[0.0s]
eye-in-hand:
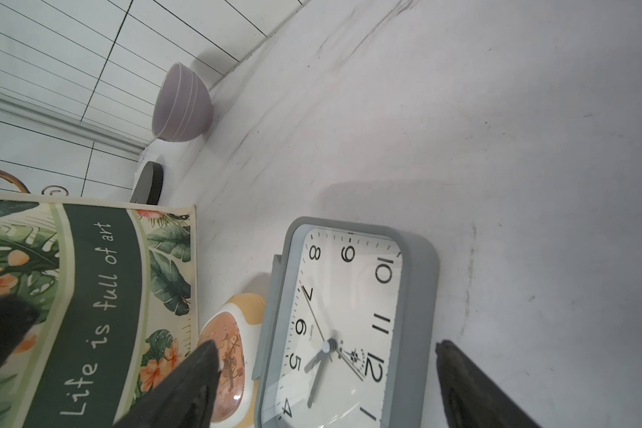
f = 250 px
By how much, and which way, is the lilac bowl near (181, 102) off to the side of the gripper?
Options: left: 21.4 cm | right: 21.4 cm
left: 21.4 cm
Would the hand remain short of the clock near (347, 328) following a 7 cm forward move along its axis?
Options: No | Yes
No
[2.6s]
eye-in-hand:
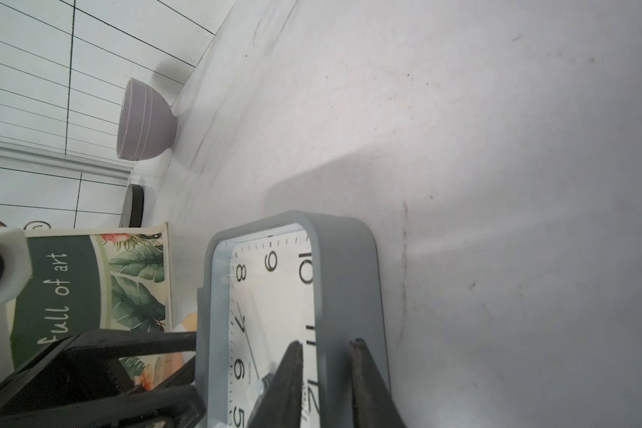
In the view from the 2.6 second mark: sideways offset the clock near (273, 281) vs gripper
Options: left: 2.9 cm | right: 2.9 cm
left: 2.9 cm
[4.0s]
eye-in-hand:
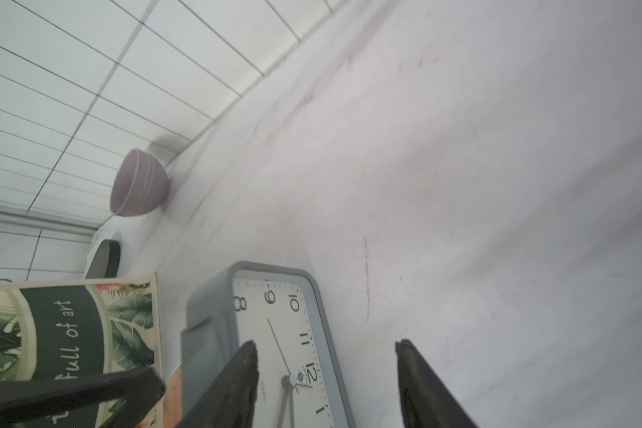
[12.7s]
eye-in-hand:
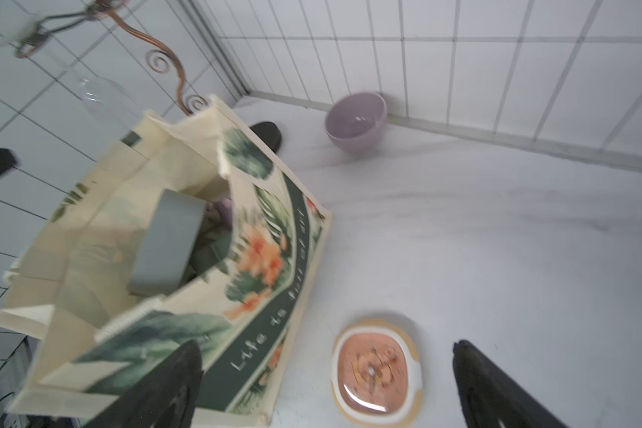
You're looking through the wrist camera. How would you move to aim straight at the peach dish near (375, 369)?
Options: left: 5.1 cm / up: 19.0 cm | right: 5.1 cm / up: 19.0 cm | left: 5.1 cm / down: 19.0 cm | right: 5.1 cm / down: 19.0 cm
right: 5.1 cm / down: 19.0 cm
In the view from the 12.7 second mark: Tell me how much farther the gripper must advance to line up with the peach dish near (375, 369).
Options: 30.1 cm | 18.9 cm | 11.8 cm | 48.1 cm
11.8 cm
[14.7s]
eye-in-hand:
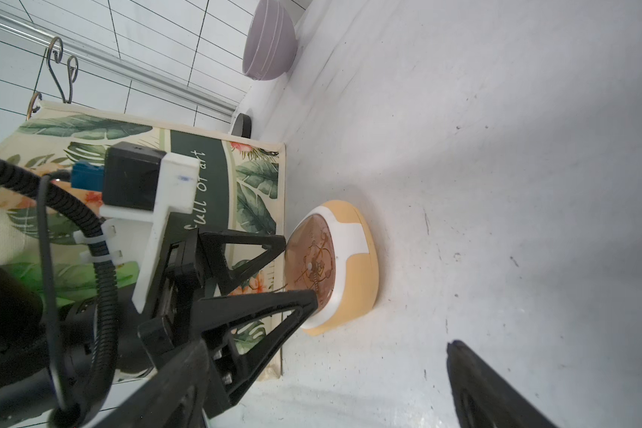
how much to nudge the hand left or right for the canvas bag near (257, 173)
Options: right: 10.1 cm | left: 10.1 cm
left: 10.1 cm
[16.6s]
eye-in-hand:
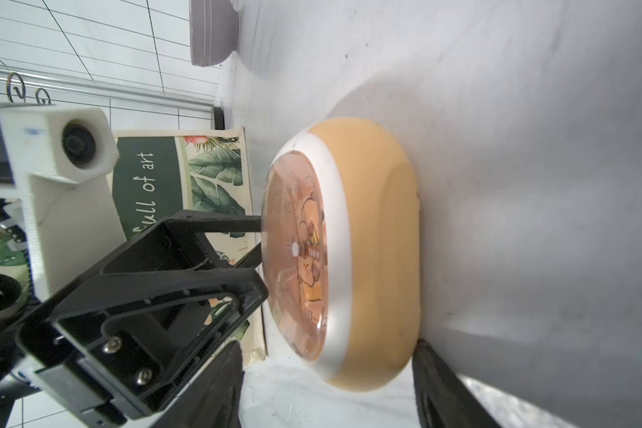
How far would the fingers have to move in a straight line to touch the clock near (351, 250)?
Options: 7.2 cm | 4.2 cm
4.2 cm
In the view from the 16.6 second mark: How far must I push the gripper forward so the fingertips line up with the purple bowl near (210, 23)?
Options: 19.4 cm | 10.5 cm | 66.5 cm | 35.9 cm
35.9 cm
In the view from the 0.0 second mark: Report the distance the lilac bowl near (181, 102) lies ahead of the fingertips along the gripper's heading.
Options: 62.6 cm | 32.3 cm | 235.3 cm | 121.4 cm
32.3 cm
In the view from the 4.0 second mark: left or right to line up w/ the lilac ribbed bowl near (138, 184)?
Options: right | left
left
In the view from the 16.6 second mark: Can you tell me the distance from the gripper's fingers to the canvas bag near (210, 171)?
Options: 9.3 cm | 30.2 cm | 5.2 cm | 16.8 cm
30.2 cm
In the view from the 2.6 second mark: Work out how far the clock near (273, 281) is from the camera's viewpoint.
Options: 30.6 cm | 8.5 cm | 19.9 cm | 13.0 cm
13.0 cm
